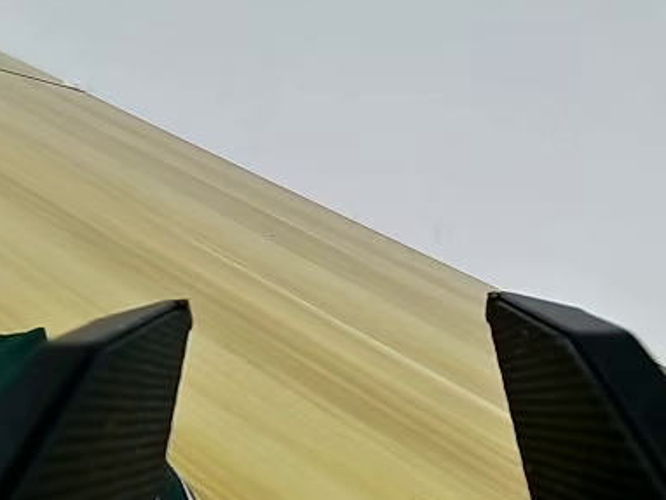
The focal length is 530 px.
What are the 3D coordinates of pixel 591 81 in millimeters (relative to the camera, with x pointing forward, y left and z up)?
(565, -283, 185)

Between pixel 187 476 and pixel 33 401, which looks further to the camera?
pixel 187 476

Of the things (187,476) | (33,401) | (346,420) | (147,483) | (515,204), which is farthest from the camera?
(515,204)

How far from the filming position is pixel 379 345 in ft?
1.317

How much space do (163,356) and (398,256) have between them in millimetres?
536

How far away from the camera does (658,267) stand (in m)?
0.571

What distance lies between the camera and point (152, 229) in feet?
1.446

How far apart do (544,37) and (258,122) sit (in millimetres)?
374

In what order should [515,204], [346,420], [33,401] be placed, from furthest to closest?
1. [515,204]
2. [346,420]
3. [33,401]

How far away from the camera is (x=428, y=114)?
643 mm

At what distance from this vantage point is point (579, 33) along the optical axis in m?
0.560

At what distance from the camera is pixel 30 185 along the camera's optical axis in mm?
431

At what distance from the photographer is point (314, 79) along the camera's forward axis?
0.688 meters

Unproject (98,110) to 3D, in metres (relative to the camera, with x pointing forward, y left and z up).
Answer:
(0.720, 0.311, 0.186)

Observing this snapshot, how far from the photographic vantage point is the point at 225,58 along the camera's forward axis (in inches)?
28.46

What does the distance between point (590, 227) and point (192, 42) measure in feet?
1.863

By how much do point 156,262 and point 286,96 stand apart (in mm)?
385

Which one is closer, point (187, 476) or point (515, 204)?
point (187, 476)

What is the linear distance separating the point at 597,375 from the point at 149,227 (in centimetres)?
42.1

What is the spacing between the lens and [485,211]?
639mm

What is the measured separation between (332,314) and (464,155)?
0.317 meters

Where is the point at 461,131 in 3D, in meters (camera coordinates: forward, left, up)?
(0.632, -0.155, 0.144)
